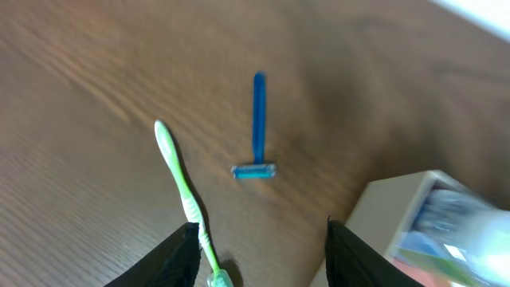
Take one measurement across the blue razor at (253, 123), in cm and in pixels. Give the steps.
Physical size ≈ 11.3 cm
Edge pixels: (253, 76), (253, 178)
Apparent size = 178 − 76 = 102 px
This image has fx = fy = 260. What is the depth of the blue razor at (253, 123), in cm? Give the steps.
Depth = focal length × physical size / apparent size = 260 × 11.3 / 102 = 28.8 cm
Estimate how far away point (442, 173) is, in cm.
28.1
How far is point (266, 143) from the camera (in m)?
0.271
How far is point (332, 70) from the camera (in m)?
0.300
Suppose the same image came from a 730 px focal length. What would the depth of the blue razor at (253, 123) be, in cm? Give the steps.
Depth = focal length × physical size / apparent size = 730 × 11.3 / 102 = 80.9 cm
